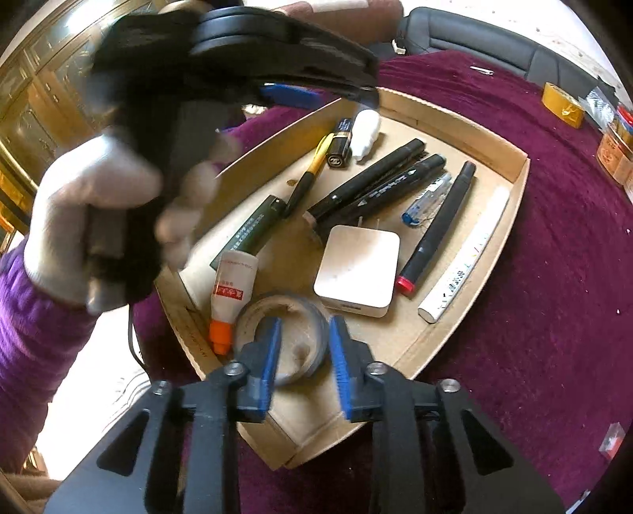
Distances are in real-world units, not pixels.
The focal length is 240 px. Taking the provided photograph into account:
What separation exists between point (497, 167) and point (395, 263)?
0.168 metres

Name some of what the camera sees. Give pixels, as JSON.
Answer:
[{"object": "tape roll", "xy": [286, 342]}, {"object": "box", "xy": [522, 174]}]

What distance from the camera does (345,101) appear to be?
0.228 m

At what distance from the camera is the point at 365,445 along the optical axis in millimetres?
109

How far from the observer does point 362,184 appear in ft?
0.592

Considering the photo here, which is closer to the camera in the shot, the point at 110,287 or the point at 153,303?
the point at 110,287

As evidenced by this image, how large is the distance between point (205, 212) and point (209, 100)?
0.477 ft

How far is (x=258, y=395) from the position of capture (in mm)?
71

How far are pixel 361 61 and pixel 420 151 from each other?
5.39 inches

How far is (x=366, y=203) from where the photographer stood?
17.0cm

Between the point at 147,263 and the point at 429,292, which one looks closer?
the point at 147,263

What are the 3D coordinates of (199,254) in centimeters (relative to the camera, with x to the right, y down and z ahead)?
(-9.5, -0.4, 20.5)

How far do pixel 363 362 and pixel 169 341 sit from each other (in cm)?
15.6

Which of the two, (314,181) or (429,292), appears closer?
(429,292)

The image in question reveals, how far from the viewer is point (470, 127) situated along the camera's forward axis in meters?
0.168

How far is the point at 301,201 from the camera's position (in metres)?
0.202

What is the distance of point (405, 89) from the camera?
27.4cm

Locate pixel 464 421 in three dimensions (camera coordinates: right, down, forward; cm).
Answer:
(5.1, 5.2, 5.2)
